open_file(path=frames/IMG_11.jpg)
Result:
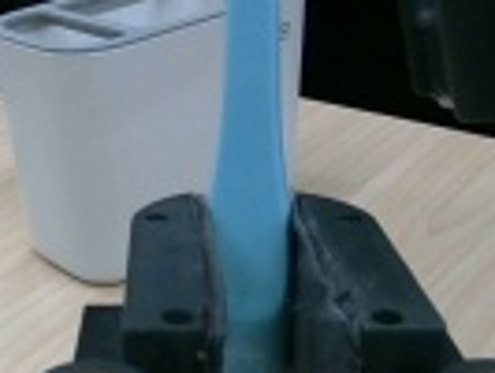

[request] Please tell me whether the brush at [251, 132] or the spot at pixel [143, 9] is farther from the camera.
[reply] spot at pixel [143, 9]
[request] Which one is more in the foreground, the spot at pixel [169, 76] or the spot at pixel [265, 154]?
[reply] spot at pixel [265, 154]
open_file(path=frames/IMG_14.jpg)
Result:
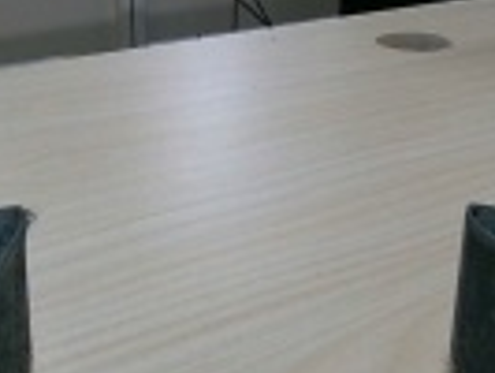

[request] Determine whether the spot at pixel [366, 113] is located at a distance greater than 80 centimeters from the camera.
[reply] No
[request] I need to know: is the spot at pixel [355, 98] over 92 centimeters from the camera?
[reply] No
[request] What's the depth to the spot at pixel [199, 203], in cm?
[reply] 31
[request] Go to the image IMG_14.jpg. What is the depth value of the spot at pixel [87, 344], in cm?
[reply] 22
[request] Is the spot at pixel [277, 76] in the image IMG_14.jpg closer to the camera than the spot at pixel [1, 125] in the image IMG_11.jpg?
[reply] Yes
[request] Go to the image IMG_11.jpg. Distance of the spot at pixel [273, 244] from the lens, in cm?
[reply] 9
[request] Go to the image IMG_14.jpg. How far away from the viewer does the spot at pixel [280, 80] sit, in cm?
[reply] 45
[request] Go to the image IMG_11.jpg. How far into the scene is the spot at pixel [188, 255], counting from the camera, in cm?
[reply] 9
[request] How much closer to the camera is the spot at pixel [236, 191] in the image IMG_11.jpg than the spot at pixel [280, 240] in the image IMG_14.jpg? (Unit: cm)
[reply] 19
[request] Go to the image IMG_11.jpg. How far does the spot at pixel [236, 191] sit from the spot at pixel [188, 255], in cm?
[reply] 1
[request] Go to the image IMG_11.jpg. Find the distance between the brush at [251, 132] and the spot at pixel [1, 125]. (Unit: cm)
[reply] 48
